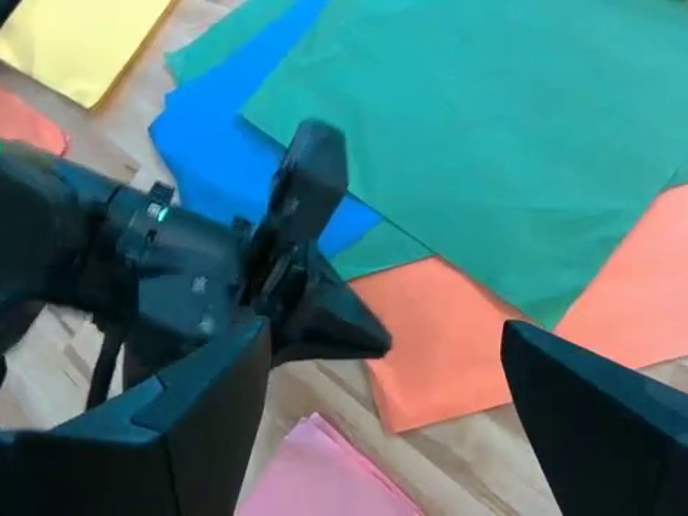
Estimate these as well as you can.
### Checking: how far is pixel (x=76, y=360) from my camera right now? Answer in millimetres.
About 393 mm.

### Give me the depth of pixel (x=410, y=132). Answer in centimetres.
34.5 cm.

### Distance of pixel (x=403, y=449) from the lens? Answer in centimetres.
It's 28.9 cm away.

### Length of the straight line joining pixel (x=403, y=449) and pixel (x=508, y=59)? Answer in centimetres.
About 28.1 cm apart.

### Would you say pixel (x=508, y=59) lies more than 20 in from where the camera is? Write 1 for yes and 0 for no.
0

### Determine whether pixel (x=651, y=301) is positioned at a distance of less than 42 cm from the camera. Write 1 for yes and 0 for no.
1

